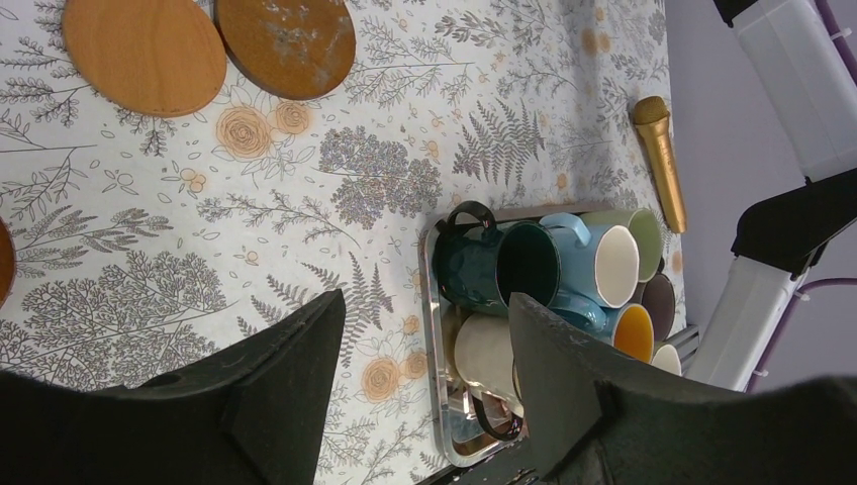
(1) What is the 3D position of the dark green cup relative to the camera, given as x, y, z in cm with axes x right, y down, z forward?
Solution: (5.5, 0.9, 36.8)
